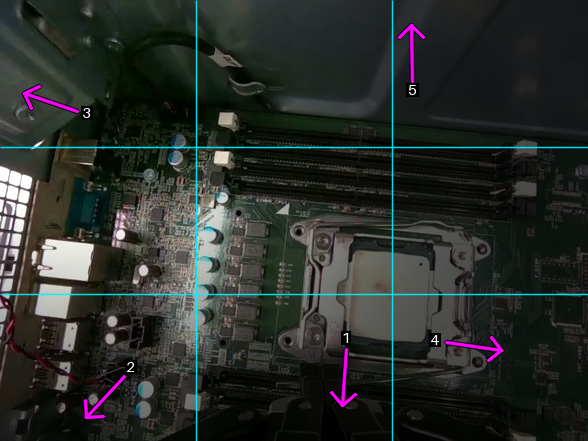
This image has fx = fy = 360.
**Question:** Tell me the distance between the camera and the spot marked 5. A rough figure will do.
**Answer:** roughly 125 millimetres

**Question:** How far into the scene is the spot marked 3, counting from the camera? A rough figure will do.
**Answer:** roughly 123 millimetres

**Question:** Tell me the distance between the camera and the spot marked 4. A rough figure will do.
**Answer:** roughly 179 millimetres

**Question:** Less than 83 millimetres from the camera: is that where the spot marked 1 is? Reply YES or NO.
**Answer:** NO

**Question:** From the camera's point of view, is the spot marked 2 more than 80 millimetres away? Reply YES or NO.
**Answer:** YES

